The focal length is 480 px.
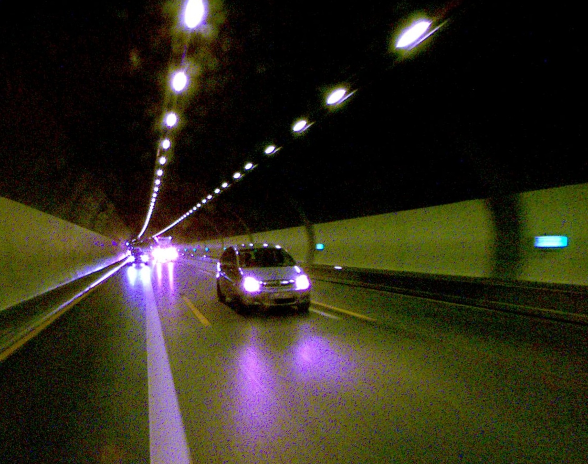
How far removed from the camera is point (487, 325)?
10333 mm

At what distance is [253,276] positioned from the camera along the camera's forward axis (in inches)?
496

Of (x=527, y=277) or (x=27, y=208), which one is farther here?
(x=527, y=277)

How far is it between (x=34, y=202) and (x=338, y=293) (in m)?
10.3

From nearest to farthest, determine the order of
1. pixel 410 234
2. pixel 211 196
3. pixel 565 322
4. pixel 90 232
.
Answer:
pixel 565 322, pixel 410 234, pixel 90 232, pixel 211 196

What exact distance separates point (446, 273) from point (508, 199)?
4.46 metres

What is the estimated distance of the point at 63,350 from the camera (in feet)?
23.6

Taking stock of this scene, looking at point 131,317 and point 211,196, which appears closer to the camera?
point 131,317

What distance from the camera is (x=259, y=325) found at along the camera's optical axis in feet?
32.8

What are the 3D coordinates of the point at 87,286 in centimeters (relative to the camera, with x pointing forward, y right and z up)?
(1974, -920, -238)

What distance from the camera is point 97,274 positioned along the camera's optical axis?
92.6 feet

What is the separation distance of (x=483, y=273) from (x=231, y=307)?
38.4 feet

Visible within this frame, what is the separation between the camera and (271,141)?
94.6 ft

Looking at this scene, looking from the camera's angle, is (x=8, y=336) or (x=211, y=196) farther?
(x=211, y=196)

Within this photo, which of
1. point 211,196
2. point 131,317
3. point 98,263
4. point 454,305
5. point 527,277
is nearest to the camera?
point 131,317

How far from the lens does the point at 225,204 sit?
57389 millimetres

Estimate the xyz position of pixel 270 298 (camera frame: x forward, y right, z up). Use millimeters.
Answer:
(12543, -735, -1681)

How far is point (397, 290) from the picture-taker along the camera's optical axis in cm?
1568

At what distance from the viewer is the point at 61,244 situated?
65.7 feet

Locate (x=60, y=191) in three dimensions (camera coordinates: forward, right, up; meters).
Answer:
(16.82, -8.97, 1.66)

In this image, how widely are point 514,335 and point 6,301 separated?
1091 cm

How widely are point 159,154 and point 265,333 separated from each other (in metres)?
21.5

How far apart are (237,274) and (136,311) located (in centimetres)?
289
